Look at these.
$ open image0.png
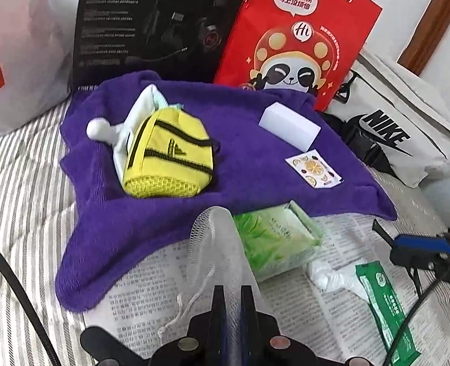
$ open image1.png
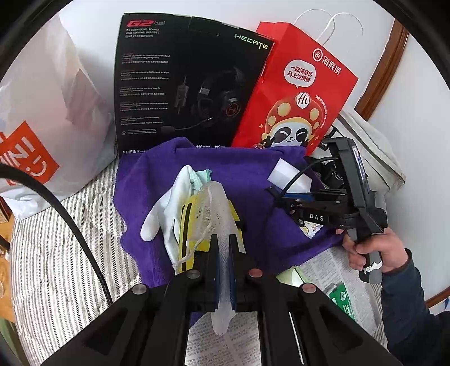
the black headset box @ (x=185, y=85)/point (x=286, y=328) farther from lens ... the black headset box @ (x=185, y=85)
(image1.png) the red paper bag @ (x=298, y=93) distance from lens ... 0.250 m
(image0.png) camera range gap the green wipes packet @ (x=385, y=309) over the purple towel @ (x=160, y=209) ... 0.030 m
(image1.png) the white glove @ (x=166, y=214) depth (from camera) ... 0.190 m
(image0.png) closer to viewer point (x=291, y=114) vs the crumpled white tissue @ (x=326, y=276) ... the crumpled white tissue @ (x=326, y=276)
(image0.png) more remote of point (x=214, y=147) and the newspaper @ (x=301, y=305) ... point (x=214, y=147)
